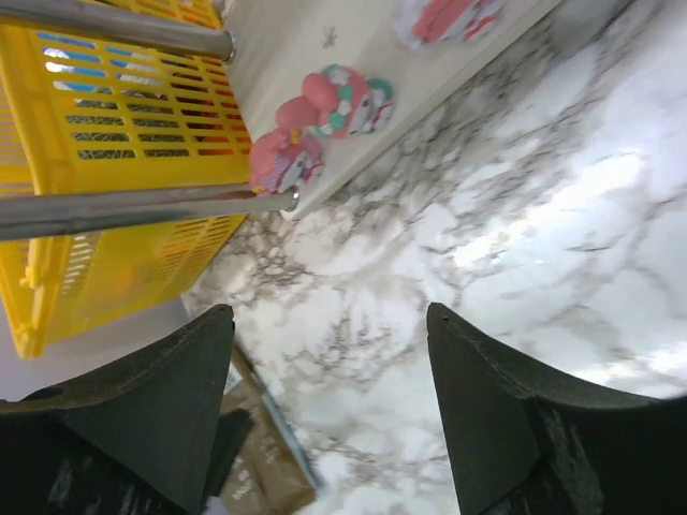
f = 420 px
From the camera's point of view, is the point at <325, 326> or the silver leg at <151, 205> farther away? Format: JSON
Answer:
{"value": "point at <325, 326>"}
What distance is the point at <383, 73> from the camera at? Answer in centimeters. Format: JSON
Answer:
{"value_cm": 27.9}
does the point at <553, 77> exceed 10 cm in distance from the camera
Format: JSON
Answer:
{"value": true}
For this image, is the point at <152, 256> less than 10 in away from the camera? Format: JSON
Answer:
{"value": false}
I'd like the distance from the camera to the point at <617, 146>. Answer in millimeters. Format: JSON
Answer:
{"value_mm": 248}
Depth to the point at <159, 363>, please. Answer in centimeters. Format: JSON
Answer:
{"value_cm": 9.3}
